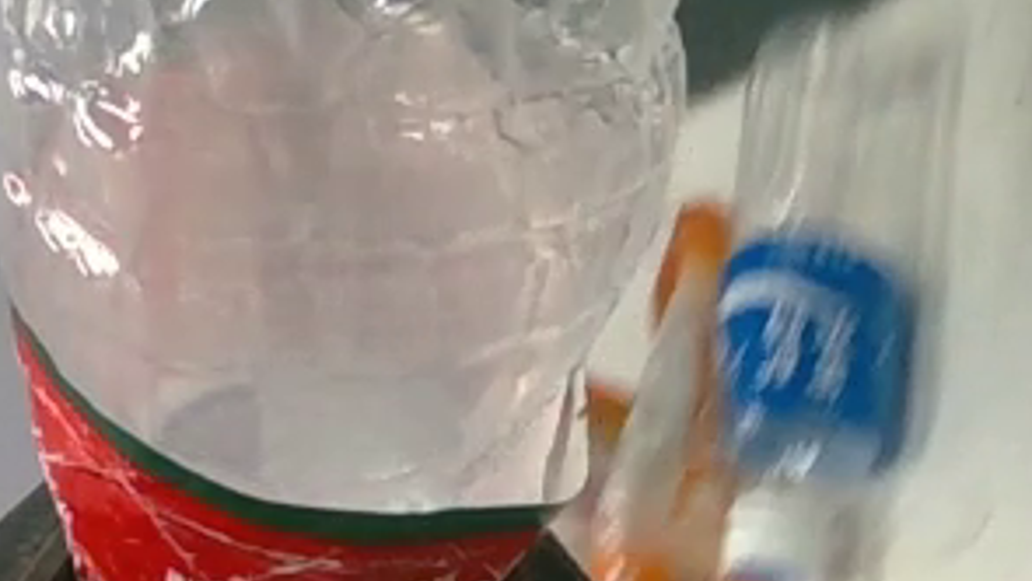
Estimate the blue label's real width, not how big it looks in the image. (in cm) Reply in plain English. Answer: My estimate is 6.2 cm.
